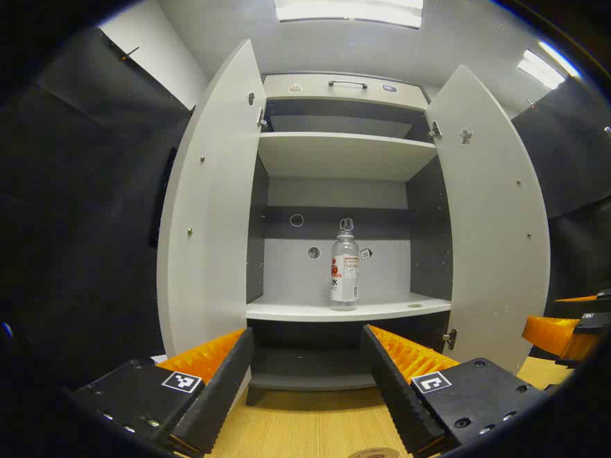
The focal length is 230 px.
Looking at this photo, is the point at [288, 378] or the point at [224, 137] farther from where the picture was taken? Return JSON.
Answer: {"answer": "point at [288, 378]"}
Looking at this photo, is the point at [482, 271] or the point at [213, 132] farther from where the picture was taken? Return JSON.
Answer: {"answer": "point at [482, 271]"}
Looking at this photo, is the point at [206, 182] or the point at [282, 233] farther from where the picture was taken? Return JSON.
Answer: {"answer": "point at [282, 233]"}
What depth would a depth sensor at the camera report for the point at [343, 206] (m)? Round it. Return JSON.
Answer: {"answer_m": 0.68}
Between the point at [343, 206] and the point at [482, 271], what's the distance (m)? Round it. Return JSON.
Answer: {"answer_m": 0.46}
How far from the point at [224, 137] is the point at [213, 132] (m)? Round it. Return JSON.
Answer: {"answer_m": 0.03}
how far away is the point at [288, 378] from the point at [206, 182]
Measure in m. Round it. Return JSON.
Answer: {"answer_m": 0.48}
